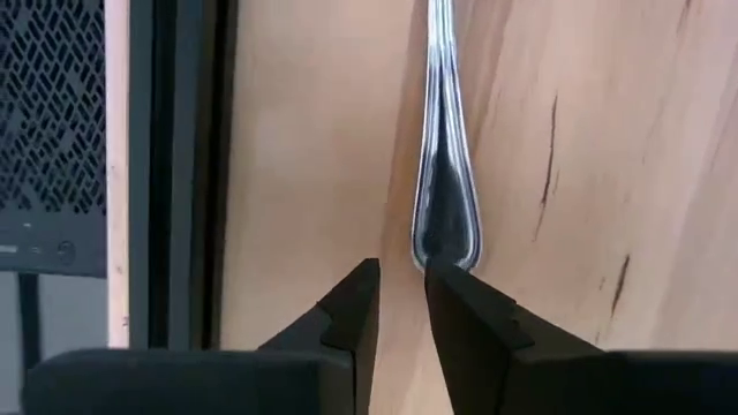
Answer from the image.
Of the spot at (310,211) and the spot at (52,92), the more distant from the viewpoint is the spot at (52,92).
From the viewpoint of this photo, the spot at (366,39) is eleven centimetres away.
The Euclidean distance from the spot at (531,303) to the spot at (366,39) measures nine centimetres.
